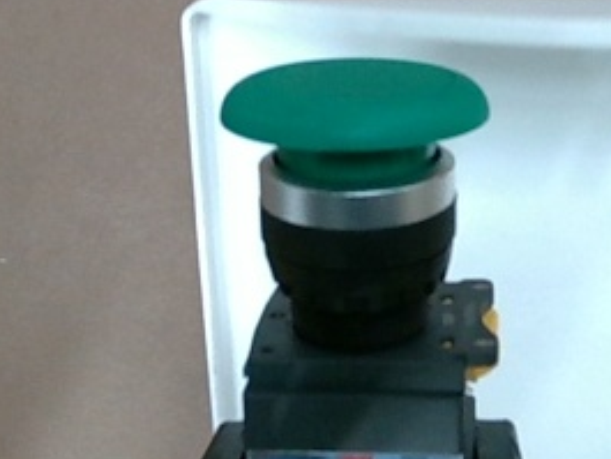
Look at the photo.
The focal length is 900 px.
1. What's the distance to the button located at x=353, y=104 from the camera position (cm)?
About 12.4cm
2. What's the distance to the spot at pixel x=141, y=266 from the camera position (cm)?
About 32.6cm
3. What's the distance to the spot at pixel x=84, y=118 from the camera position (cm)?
About 30.7cm
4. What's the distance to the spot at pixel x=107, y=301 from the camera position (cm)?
About 33.3cm
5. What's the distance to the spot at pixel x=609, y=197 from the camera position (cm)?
About 23.6cm
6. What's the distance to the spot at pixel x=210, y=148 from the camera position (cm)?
About 21.0cm
